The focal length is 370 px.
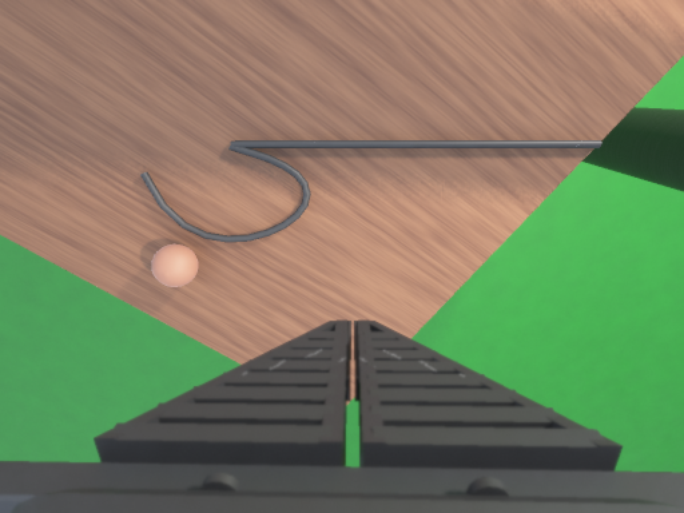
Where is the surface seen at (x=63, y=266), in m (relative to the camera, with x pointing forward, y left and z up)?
(0.369, 0.277, -0.010)

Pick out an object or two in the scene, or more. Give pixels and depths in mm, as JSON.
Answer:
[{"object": "ball", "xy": [174, 265], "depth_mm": 326}]

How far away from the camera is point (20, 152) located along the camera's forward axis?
32.5cm

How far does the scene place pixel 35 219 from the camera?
350mm

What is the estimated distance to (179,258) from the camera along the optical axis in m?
0.329

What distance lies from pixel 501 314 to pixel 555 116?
2.876 feet

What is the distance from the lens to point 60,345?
3.791 ft

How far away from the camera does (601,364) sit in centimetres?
114.7

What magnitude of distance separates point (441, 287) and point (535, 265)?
775mm

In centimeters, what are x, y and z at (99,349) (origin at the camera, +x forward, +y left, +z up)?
(115.9, 75.7, -29.0)

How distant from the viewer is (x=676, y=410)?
1218 mm

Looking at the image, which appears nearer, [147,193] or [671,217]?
[147,193]

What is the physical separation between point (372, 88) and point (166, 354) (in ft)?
3.701

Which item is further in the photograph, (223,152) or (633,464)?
(633,464)

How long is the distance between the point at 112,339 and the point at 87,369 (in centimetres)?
16.1

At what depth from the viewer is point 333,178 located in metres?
0.329

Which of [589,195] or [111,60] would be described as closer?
[111,60]

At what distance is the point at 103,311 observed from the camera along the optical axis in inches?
43.42
